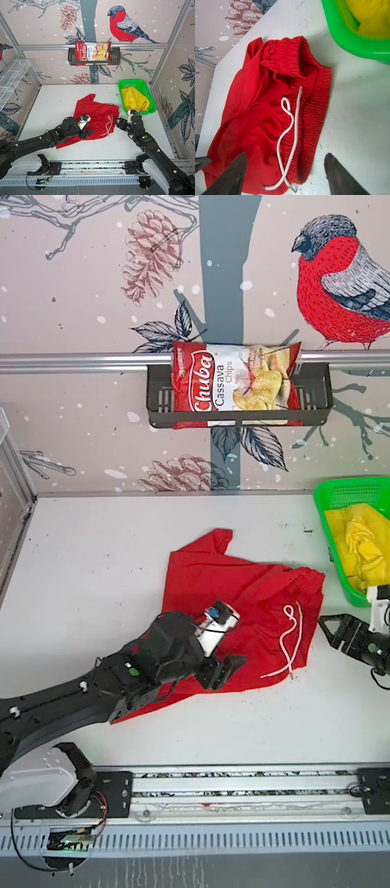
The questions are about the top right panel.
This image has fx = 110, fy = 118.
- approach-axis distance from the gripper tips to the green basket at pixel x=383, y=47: 33 mm
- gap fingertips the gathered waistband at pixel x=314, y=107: 122 mm
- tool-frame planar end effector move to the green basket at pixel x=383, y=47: Right: 80 mm, up: 81 mm
